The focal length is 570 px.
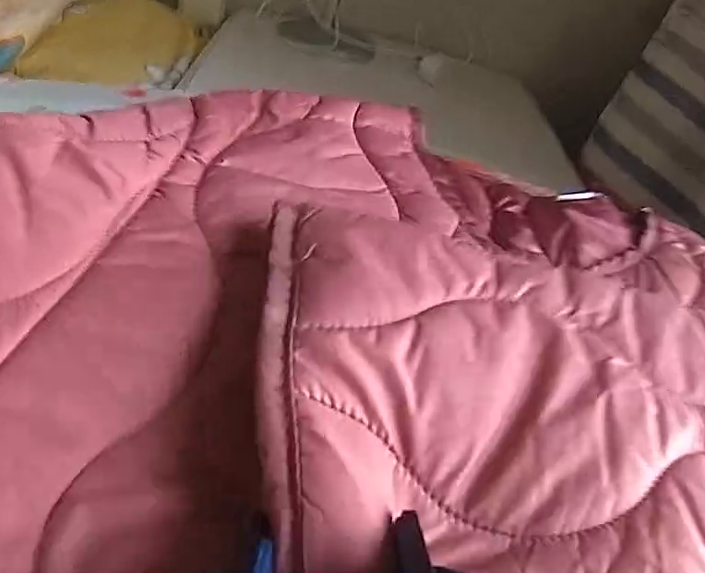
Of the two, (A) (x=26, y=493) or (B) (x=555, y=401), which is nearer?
(A) (x=26, y=493)

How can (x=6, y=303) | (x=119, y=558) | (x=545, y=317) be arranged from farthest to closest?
(x=545, y=317)
(x=6, y=303)
(x=119, y=558)

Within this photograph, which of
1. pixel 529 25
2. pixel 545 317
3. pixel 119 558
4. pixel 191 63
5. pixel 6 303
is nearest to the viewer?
pixel 119 558

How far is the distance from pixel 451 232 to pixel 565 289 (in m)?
0.058

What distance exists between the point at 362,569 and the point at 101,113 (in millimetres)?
193

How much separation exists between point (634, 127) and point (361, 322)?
71.8 centimetres

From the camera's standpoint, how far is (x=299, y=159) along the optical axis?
0.225 meters

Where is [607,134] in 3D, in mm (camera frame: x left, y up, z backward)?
(-361, 231, -742)

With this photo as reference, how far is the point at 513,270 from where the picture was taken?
0.186 m

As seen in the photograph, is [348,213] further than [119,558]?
Yes

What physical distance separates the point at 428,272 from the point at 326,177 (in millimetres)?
77

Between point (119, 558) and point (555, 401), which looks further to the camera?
point (555, 401)

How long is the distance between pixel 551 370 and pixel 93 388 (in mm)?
122

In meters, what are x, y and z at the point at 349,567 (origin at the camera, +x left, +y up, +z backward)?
(0.000, -0.056, -0.105)

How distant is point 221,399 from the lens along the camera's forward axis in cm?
14.2

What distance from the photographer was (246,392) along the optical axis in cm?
14.5

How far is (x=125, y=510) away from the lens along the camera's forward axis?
4.46 inches

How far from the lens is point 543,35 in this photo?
2.948ft

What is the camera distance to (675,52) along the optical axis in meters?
0.641

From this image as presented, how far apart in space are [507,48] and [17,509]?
100.2cm

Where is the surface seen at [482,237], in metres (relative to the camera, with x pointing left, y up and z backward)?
(-0.055, 0.022, -0.238)

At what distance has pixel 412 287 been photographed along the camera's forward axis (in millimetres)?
159

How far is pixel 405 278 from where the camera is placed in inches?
6.32
